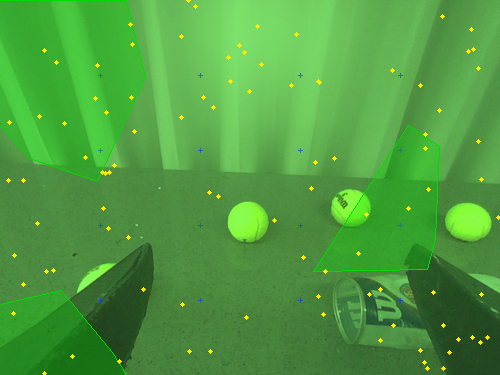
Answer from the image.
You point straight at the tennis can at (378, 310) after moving 4.7 inches right and 7.3 inches down.
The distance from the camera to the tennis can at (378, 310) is 12.0 inches.
